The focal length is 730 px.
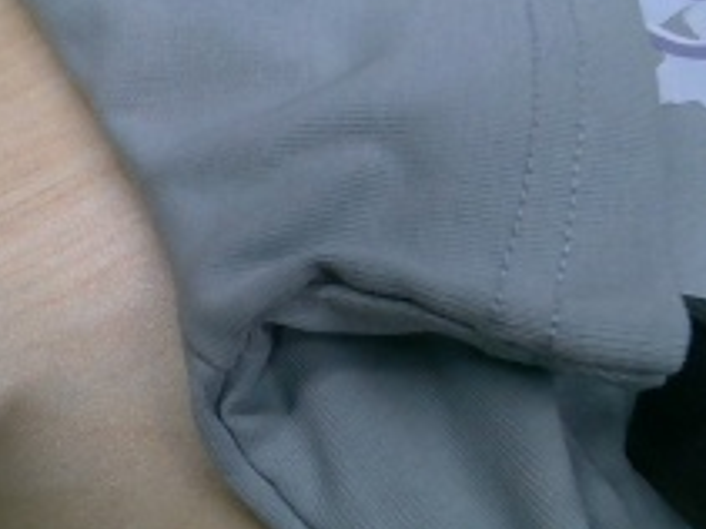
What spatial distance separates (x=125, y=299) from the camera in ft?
0.339

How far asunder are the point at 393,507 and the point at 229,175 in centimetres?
4.4

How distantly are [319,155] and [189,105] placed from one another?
0.83 inches

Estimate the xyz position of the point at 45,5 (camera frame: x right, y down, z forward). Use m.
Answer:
(-0.052, -0.045, 0.117)

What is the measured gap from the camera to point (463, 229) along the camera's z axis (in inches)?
3.37

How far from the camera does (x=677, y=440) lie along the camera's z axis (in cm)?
8.6

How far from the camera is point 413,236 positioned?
86mm

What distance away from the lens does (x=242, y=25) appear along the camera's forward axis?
0.334ft

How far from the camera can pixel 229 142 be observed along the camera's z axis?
0.092 m

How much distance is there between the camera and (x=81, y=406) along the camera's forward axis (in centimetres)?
9.6

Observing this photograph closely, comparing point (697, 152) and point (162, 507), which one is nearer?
point (162, 507)

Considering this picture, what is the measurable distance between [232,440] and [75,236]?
0.136 feet

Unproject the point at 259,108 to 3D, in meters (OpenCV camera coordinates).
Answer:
(-0.013, -0.020, 0.096)

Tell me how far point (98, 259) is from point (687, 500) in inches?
3.18

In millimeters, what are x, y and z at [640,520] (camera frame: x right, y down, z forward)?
(32, 29, 89)

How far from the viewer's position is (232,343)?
84 millimetres

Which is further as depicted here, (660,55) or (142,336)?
(660,55)

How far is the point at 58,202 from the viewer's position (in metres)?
0.108

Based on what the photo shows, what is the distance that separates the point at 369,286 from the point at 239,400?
0.020 meters
